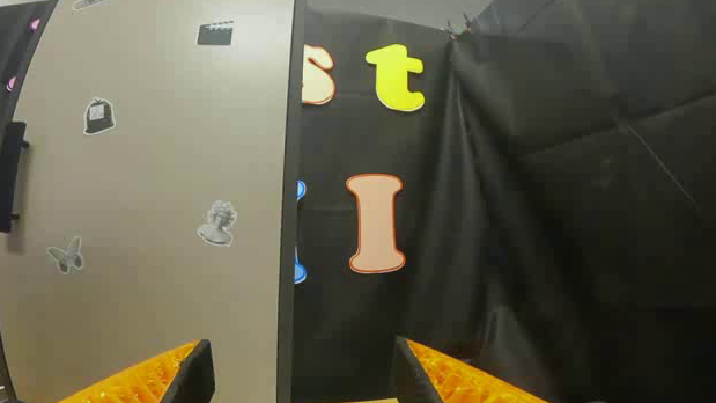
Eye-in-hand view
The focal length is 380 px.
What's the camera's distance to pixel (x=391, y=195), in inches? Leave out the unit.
43.1
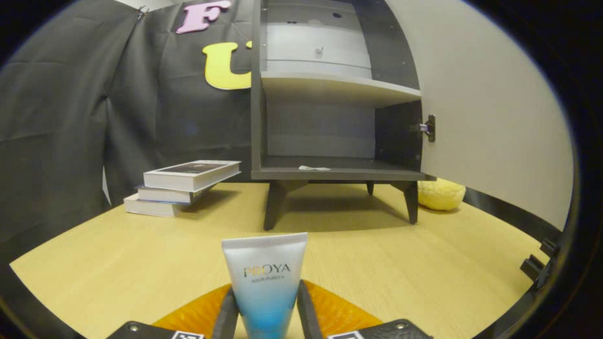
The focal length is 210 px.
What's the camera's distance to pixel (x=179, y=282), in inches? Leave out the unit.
8.5
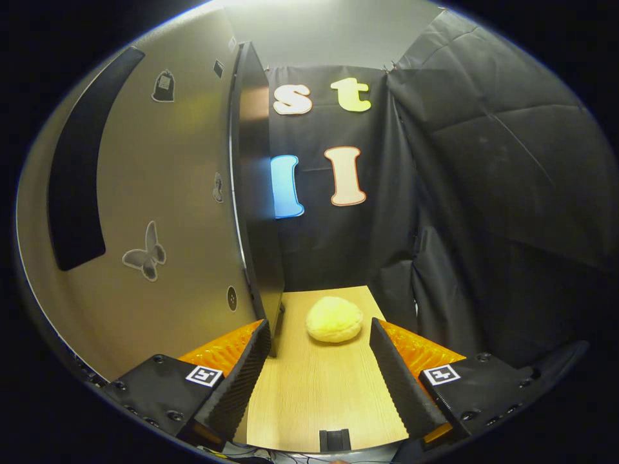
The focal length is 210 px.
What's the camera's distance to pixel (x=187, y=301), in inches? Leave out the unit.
6.1
